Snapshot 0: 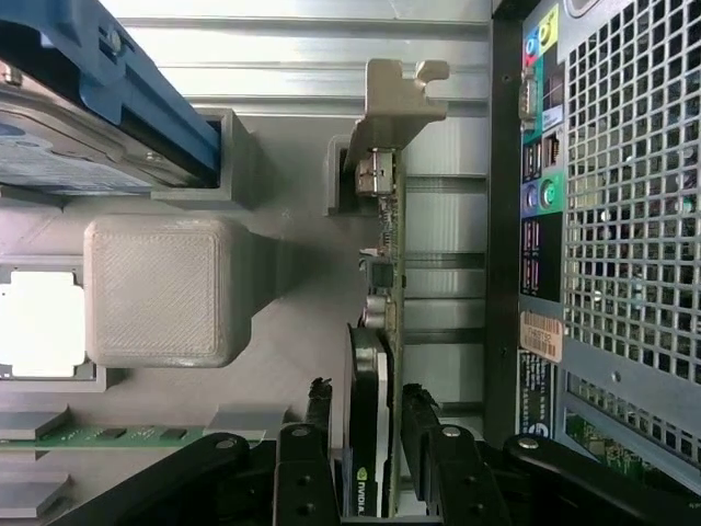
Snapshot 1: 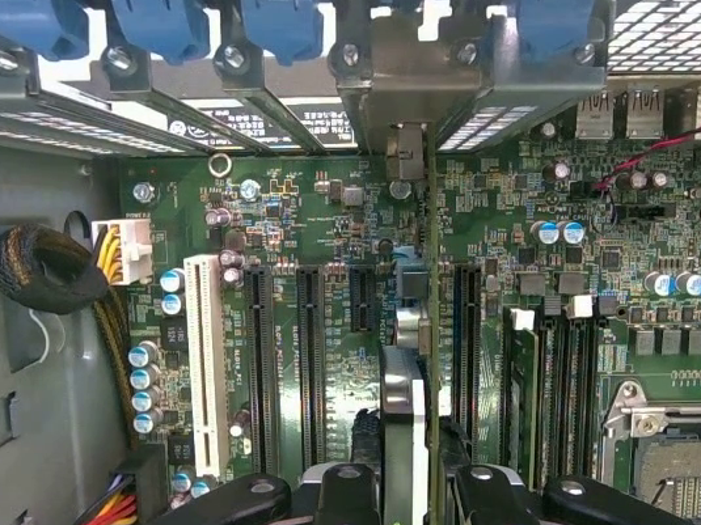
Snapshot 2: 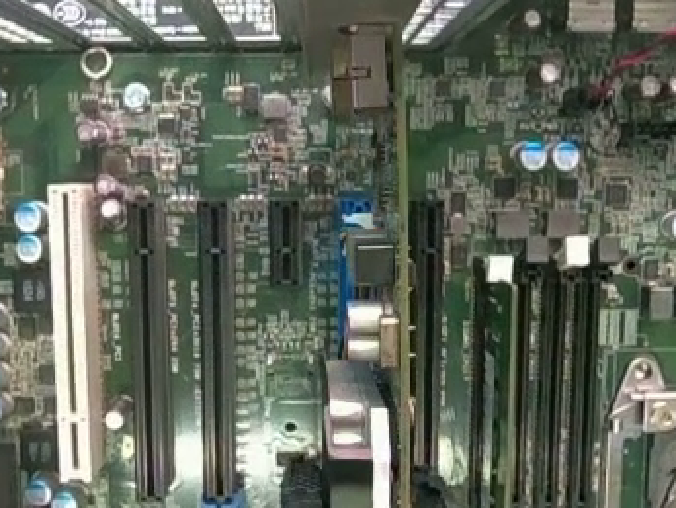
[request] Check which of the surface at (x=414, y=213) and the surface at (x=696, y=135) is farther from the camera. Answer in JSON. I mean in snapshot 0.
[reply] {"answer": "surface at (x=414, y=213)"}
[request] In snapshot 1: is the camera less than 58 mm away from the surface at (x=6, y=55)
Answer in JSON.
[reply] {"answer": false}
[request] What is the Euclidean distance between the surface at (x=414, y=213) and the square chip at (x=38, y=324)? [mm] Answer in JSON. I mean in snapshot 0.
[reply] {"answer_mm": 188}
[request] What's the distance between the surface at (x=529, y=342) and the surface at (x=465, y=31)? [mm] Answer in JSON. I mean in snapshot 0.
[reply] {"answer_mm": 161}
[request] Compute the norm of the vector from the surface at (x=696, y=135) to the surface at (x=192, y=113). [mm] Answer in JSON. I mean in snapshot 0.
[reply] {"answer_mm": 148}
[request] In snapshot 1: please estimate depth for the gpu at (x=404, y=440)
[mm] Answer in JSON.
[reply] {"answer_mm": 125}
